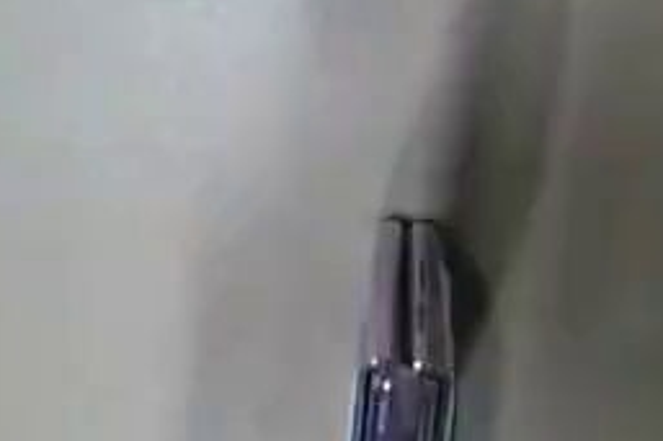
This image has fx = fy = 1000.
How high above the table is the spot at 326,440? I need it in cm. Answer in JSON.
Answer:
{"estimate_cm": 0.0}
